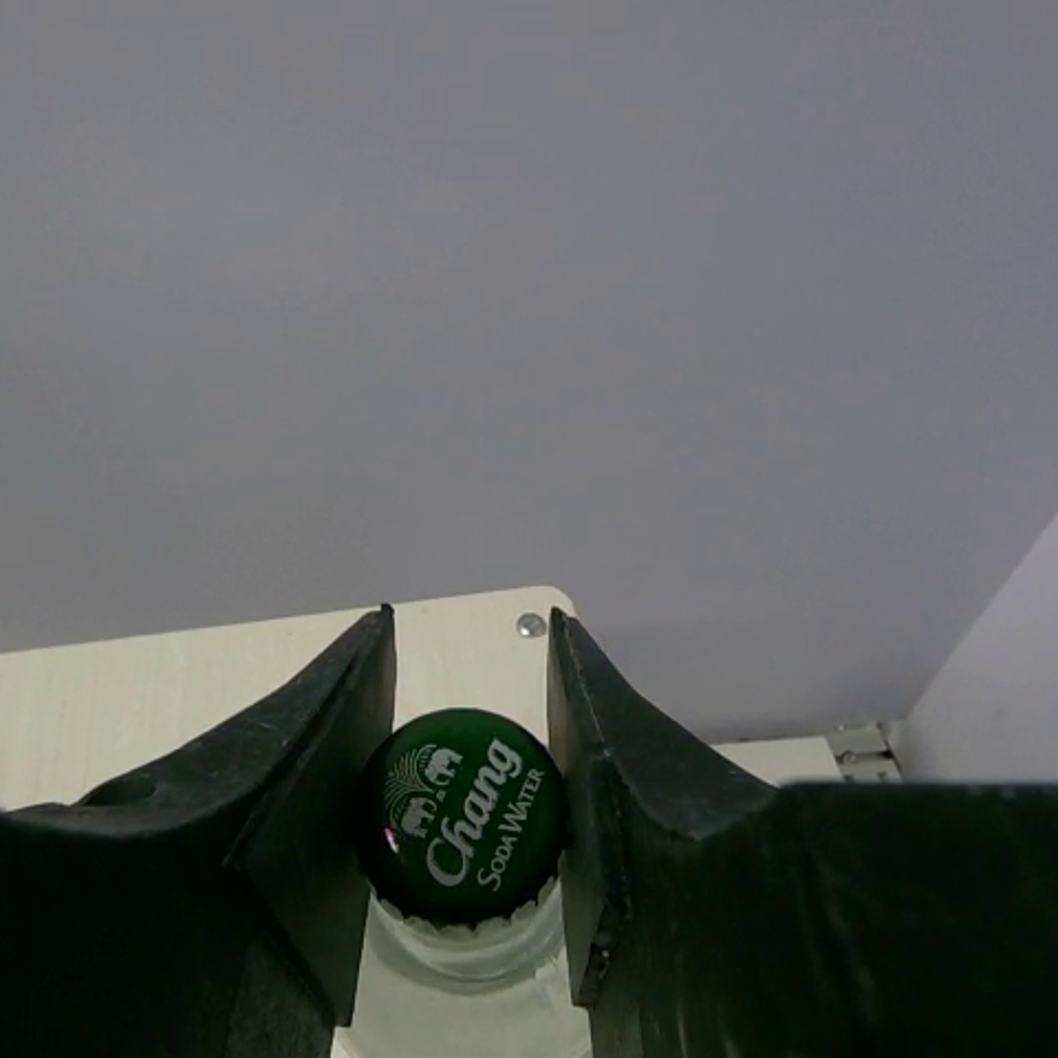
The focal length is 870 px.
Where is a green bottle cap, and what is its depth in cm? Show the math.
Pixel: (466, 803)
Endpoints: (461, 710), (461, 922)
Size in the image = 922 - 710 = 212 px
Real size: about 2.5 cm
Distance = focal length * real size / size in the image = 870 * 2.5 / 212 = 10.3 cm
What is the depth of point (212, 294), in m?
0.370
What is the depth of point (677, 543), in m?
0.535
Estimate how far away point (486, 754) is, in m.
0.107
